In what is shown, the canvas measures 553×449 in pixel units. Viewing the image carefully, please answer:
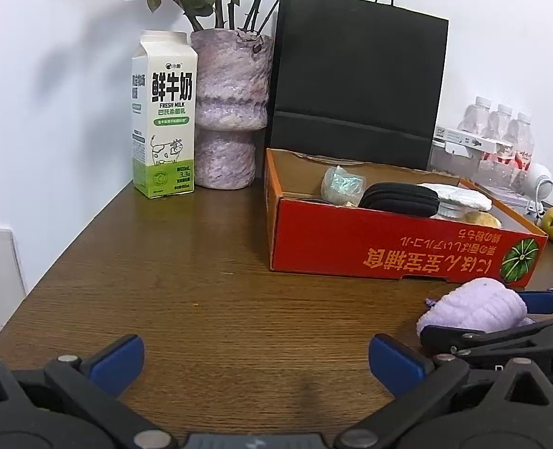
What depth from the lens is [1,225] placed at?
2.083 ft

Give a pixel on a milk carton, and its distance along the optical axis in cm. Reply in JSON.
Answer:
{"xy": [163, 114], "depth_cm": 43.2}

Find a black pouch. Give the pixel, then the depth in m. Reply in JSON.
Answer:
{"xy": [400, 199], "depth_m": 0.292}

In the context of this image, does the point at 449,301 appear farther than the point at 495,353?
Yes

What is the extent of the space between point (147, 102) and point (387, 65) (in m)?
0.344

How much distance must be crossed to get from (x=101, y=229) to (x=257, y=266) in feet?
0.609

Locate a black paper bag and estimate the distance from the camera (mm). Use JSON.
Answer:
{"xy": [358, 86], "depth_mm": 484}

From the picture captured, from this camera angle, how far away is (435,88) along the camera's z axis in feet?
1.568

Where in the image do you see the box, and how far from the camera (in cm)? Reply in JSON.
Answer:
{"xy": [377, 246], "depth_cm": 31.6}

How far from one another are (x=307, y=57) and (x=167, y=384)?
45.0 cm

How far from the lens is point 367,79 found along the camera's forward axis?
481mm

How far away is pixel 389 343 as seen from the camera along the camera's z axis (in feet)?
0.408

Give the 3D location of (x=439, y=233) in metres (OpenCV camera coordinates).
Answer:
(0.156, 0.006, 0.313)

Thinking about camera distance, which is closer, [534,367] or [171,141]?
[534,367]

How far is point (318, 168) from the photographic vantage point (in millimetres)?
513

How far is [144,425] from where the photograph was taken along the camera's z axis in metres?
0.059

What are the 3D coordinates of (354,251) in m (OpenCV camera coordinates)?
(0.071, 0.024, 0.317)

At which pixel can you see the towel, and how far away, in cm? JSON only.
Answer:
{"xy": [476, 308], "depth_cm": 21.2}

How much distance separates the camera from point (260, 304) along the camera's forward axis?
0.276 metres

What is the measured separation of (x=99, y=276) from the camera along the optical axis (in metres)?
0.280

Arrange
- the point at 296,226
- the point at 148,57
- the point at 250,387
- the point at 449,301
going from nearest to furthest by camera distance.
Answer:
the point at 250,387, the point at 449,301, the point at 296,226, the point at 148,57

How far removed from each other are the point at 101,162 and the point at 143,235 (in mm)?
338
